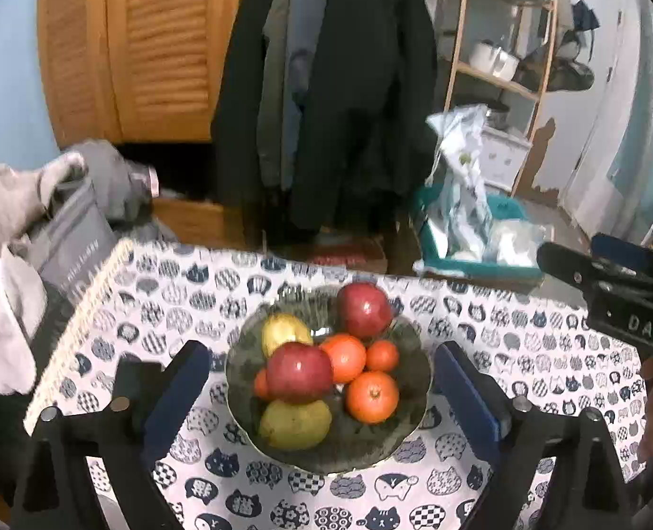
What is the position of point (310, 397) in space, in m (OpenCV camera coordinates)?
(-0.015, 0.131, 0.265)

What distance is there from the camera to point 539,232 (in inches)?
21.18

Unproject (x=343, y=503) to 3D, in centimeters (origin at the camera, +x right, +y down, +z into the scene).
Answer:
(2.0, 26.2, 24.0)

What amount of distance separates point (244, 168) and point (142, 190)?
1.168 ft

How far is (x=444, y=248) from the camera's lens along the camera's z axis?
24.18 inches

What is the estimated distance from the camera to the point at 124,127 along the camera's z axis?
60.2cm

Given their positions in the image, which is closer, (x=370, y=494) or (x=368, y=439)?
(x=370, y=494)

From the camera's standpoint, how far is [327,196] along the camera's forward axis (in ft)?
1.909

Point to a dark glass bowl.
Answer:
(412,420)

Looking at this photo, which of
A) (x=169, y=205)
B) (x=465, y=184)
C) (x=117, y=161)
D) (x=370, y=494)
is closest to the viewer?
(x=370, y=494)

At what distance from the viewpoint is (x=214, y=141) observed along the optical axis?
1.831 feet

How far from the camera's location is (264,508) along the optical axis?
228 mm

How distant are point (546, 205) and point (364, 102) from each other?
180.3cm

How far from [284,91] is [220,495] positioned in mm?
612

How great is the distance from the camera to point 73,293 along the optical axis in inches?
14.47

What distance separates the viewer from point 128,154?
2.370ft

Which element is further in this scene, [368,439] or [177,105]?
[177,105]

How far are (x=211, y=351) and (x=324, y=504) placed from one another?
25.0cm
